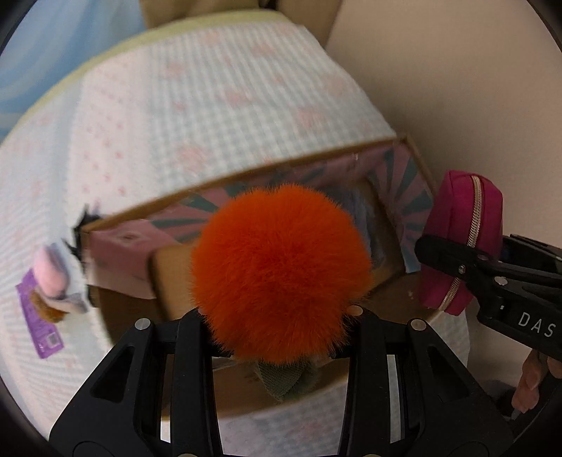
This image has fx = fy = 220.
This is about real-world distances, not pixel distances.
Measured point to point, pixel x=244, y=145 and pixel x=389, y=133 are 22.0 centimeters apart.
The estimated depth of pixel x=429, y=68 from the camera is 26.6 centimeters.
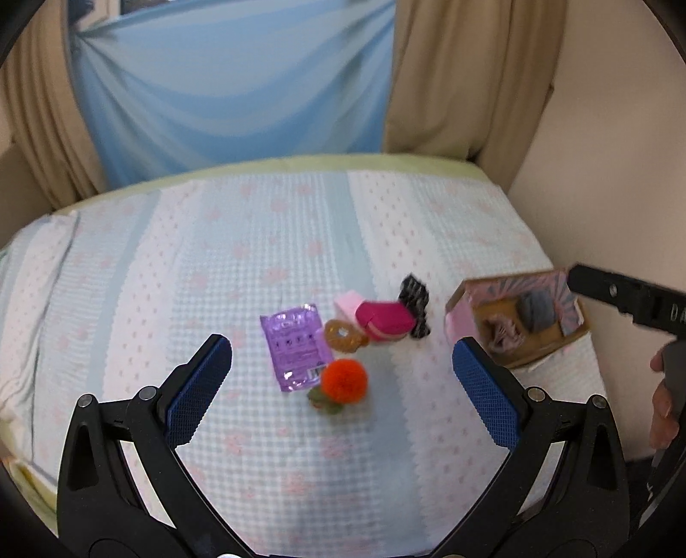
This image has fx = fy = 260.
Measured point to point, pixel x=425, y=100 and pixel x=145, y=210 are 89.7 centimeters apart.
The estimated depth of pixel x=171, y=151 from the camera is 73.2 centimeters.
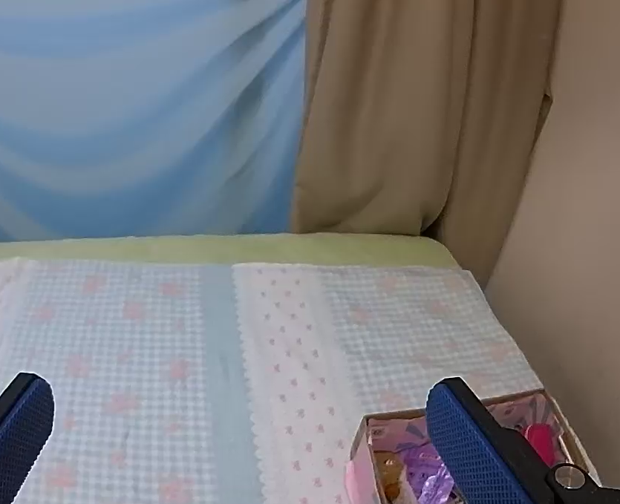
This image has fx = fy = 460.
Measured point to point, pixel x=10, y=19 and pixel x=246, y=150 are 64.0 centimeters apart.
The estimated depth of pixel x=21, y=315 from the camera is 71.5 centimeters.
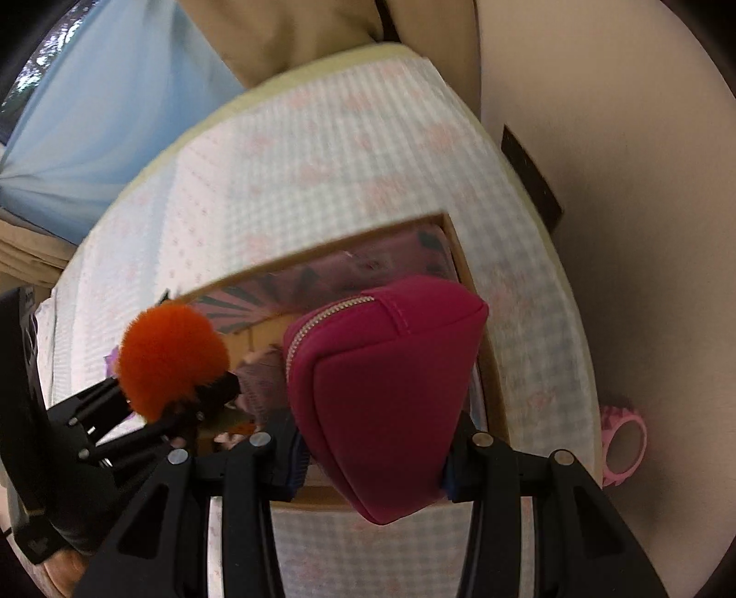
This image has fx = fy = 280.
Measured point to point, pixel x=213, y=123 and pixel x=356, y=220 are 45.0 centimeters apart.
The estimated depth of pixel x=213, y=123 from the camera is 42.1 centimeters.
